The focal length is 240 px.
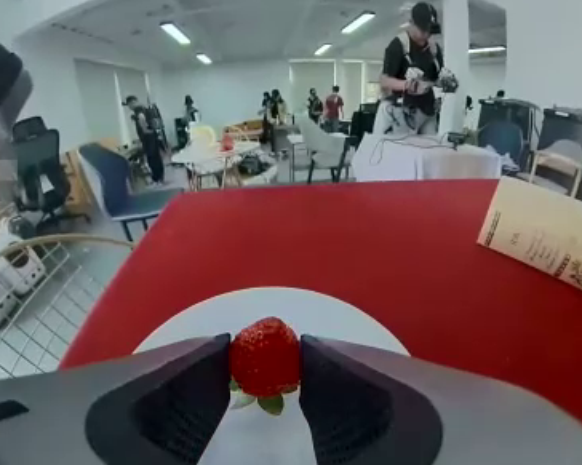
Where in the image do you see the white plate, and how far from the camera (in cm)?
(350, 317), 14.0 cm

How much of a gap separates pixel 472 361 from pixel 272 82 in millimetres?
5904

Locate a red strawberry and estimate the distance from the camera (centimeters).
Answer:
[266,357], 9.7 centimeters

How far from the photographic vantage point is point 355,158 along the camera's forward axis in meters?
1.63

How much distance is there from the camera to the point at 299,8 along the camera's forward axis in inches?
114.49

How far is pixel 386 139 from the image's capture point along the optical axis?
129.9cm

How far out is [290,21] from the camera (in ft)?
11.07

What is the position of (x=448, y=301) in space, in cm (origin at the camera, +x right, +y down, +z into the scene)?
(12.0, 5.2, 16.6)

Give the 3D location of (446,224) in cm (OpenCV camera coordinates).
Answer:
(18.5, -0.8, 26.5)

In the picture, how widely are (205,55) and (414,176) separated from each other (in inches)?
212.12

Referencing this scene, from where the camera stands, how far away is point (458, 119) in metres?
2.52

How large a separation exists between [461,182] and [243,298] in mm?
437

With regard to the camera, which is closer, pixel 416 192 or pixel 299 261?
pixel 299 261

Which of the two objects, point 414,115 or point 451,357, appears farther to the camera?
point 414,115

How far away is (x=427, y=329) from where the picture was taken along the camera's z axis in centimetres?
14.6

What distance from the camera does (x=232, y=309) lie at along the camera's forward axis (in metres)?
0.15

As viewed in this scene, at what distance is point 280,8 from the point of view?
9.503ft

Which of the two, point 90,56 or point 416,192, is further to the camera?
point 90,56

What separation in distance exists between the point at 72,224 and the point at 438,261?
347.5 cm
